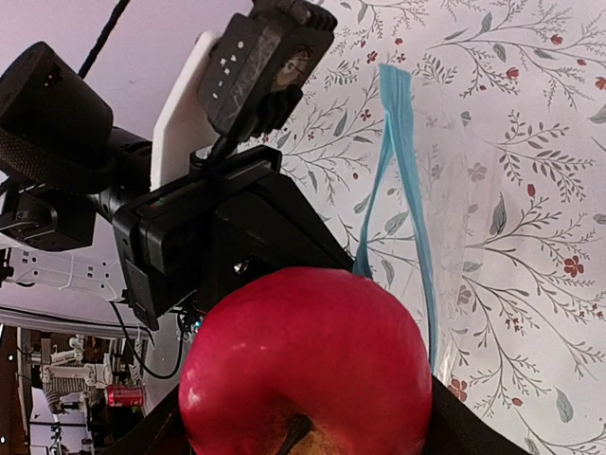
What's the distance to the point at x=432, y=78 from the camera position? Answer in a sentence.
=> Its depth is about 0.270 m.
Estimate the distance that separates the point at x=329, y=392 and the point at x=555, y=271. Tell me briefly.
=> Around 0.194 m, point to point.
At what distance from the camera does the point at x=469, y=172 appear? Tell me briefly.
=> Depth: 0.233 m.
The point at x=555, y=271 farther than the point at x=329, y=392 by? Answer in a sentence.
=> It's 0.106 m deeper.
So how far away from us is the point at x=295, y=93 in this picture? Tell me briefly.
=> Estimated at 0.117 m.
